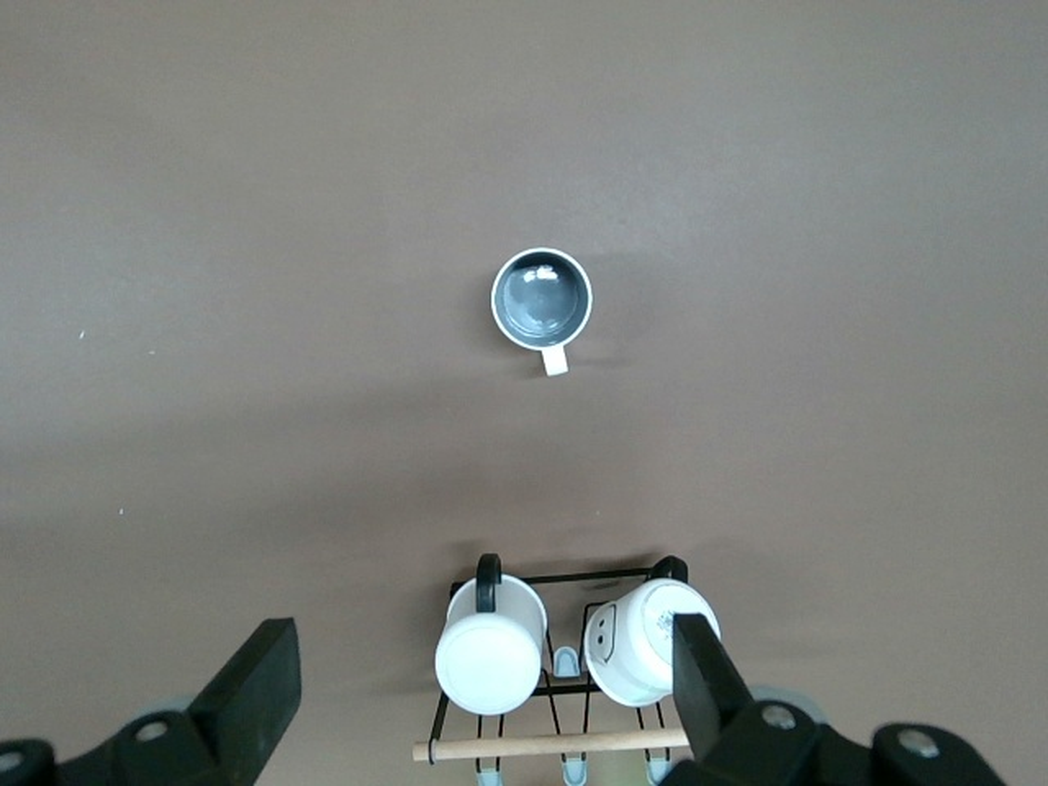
[request] distance from camera to the cup at (488, 650)?
[reply] Maybe 0.499 meters.
[request] Give the true size of the cup at (488, 650) along its longest axis.
[reply] My estimate is 0.116 meters.
[request] will need to grip the cup at (488, 650), how wide is it
[reply] I'd put it at 0.079 meters.
